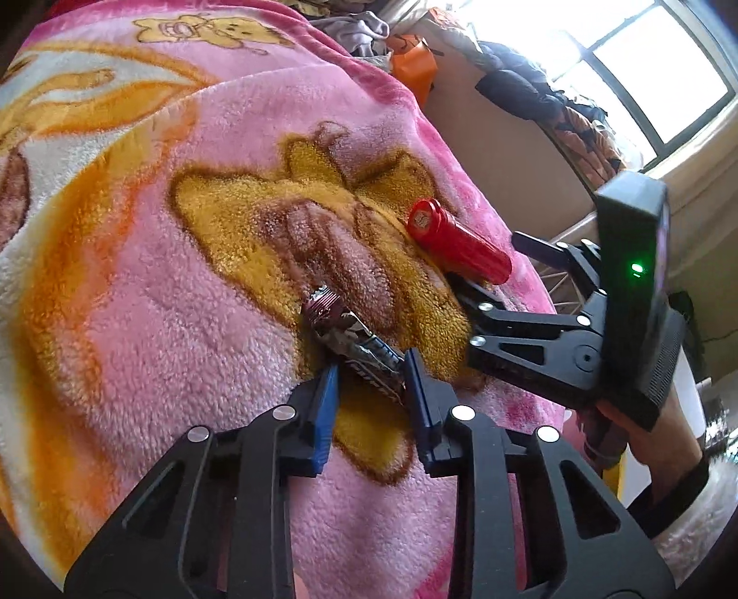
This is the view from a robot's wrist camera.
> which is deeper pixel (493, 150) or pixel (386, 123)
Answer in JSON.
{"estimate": "pixel (493, 150)"}
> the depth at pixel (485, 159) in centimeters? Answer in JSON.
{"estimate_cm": 127.1}
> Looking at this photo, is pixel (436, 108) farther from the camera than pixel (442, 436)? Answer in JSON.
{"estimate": true}
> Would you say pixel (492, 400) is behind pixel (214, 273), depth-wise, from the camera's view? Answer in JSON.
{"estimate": true}
